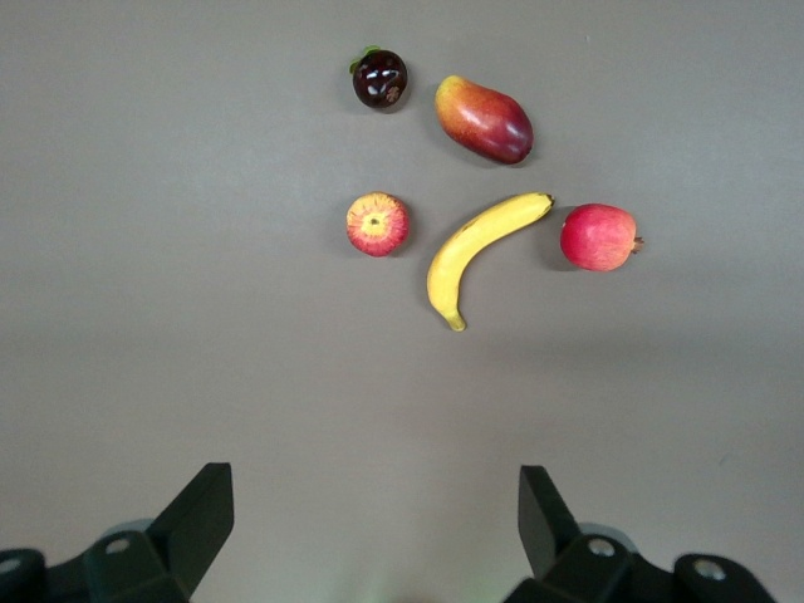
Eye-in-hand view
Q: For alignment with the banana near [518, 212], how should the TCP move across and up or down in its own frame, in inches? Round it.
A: You'd move 5 in to the right and 5 in up.
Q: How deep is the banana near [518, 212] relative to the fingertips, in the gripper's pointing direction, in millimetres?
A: About 396 mm.
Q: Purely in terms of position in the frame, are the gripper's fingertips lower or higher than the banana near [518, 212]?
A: In the frame, the gripper's fingertips appear lower than the banana near [518, 212].
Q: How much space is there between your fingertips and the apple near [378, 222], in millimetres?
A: 401 mm from the fingertips.
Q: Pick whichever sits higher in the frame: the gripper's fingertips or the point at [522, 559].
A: In the frame, the gripper's fingertips appear higher than the point at [522, 559].
